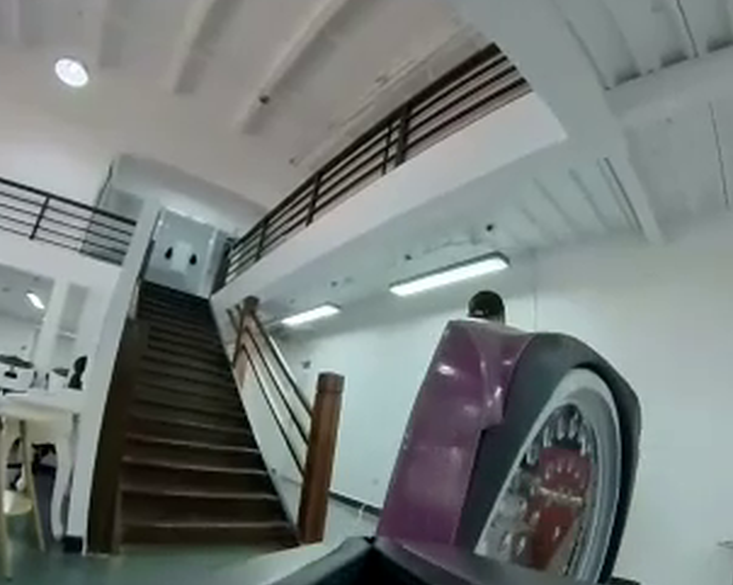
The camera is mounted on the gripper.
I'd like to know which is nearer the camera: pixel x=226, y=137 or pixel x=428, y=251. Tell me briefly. I'd say pixel x=428, y=251.
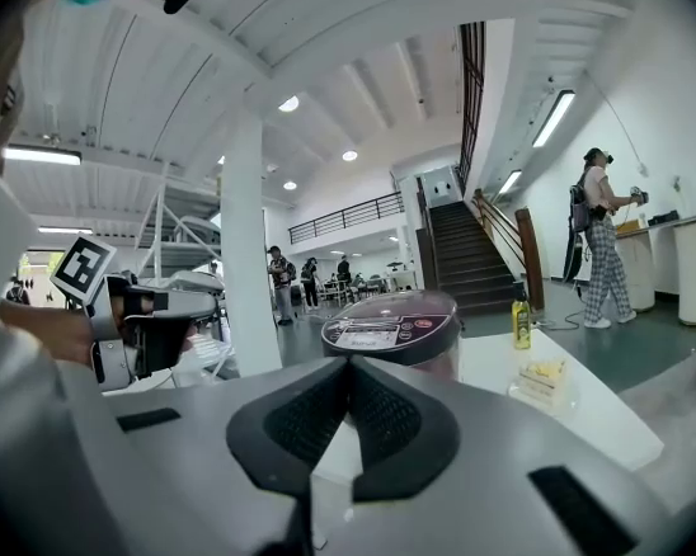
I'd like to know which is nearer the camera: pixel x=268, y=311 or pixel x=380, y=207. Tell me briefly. I'd say pixel x=268, y=311.
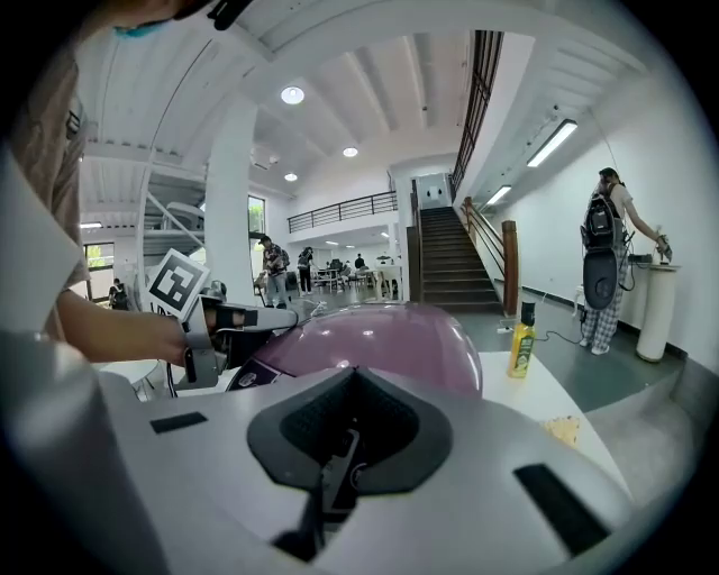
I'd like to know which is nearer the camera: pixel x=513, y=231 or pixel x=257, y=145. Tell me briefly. I'd say pixel x=513, y=231.
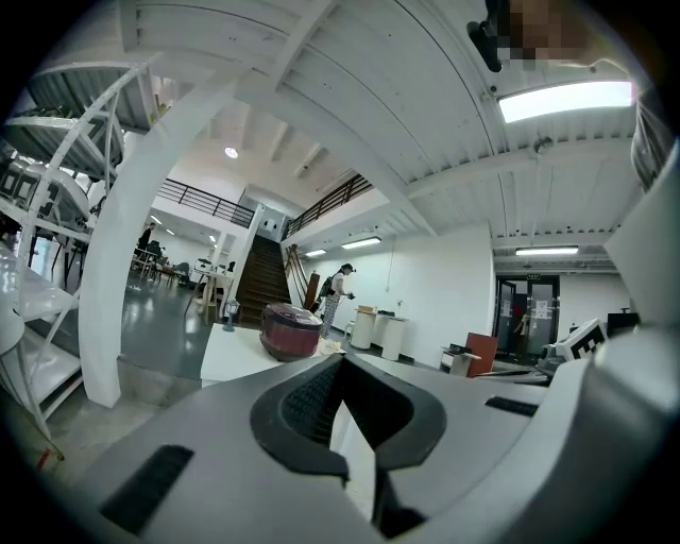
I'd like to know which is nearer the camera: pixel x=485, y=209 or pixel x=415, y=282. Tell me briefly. I'd say pixel x=485, y=209.
